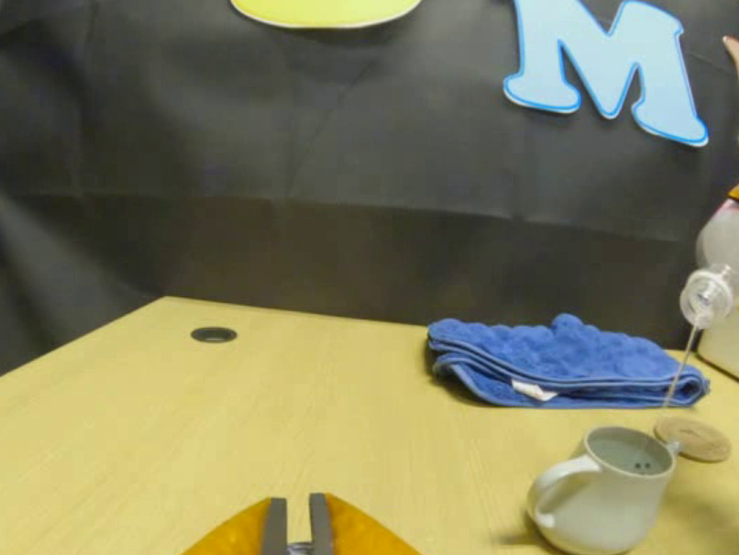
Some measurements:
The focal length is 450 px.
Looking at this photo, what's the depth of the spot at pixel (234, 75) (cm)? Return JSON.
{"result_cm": 56.6}
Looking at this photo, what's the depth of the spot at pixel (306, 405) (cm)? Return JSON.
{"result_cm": 36.9}
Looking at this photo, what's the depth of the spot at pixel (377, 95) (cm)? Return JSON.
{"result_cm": 58.5}
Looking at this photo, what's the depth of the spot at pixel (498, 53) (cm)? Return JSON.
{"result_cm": 57.3}
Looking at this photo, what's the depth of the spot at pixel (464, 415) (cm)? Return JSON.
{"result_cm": 38.5}
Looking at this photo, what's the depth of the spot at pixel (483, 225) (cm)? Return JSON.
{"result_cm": 62.1}
